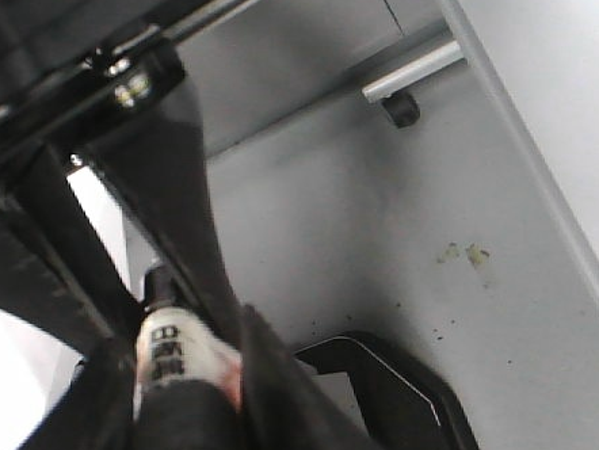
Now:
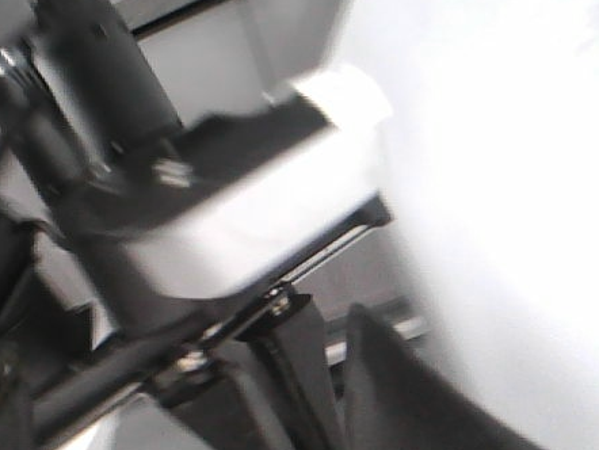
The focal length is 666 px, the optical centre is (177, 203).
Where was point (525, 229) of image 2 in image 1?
out of view
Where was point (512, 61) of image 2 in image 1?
out of view
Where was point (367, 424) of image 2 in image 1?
on the gripper
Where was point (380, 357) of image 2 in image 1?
on the gripper
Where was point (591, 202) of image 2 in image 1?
out of view
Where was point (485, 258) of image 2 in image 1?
out of view
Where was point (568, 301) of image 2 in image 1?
out of view
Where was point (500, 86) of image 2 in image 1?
out of view
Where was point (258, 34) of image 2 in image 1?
out of view
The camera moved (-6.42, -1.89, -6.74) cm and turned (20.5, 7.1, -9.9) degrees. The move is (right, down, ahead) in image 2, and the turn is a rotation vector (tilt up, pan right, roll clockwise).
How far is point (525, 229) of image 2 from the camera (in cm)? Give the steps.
Match in image 1: out of view, so can't triangulate
Depth by eye: about 43.3 cm
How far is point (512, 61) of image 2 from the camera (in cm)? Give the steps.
Match in image 1: out of view, so can't triangulate
Depth by eye: about 43.7 cm
